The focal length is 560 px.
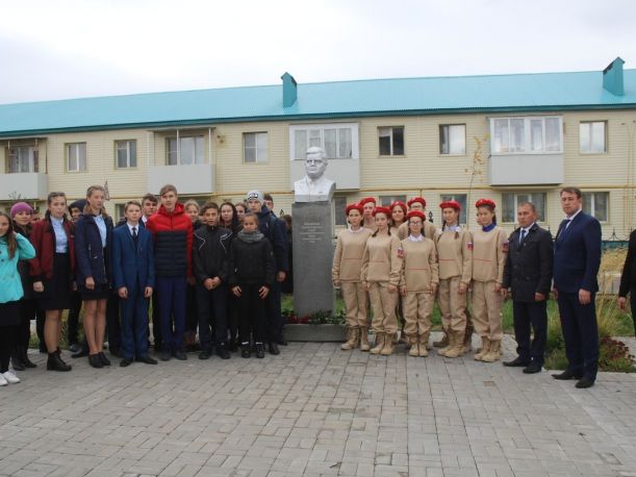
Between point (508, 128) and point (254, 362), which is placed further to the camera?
point (508, 128)

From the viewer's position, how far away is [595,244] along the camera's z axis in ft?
18.5

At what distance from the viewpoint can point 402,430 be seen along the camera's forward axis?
437 centimetres

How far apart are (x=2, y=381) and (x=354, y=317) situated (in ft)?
13.6

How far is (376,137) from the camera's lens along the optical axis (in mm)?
22358

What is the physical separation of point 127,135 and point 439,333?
761 inches

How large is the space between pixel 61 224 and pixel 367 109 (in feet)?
56.2

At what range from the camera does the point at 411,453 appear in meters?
3.91

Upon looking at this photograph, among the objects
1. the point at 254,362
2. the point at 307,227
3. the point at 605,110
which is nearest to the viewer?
the point at 254,362

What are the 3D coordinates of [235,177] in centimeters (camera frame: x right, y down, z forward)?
(-345, -255, 2329)

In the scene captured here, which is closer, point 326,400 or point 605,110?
point 326,400

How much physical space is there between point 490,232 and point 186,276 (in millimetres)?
3790

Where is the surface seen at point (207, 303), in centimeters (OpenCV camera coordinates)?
(-138, 81, 693)

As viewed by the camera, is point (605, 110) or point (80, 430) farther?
point (605, 110)

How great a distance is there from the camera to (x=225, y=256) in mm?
6914

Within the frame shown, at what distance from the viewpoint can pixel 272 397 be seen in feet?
17.3

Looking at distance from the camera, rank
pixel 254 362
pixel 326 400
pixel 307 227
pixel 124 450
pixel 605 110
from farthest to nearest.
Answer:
pixel 605 110 > pixel 307 227 > pixel 254 362 > pixel 326 400 > pixel 124 450

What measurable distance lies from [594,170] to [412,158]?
7038 mm

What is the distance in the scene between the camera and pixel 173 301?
22.6 feet

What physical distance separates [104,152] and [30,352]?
18.5 meters

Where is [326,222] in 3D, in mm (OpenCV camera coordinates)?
(123, -238, 8197)

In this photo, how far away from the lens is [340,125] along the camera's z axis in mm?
22232

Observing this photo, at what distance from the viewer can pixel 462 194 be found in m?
22.3
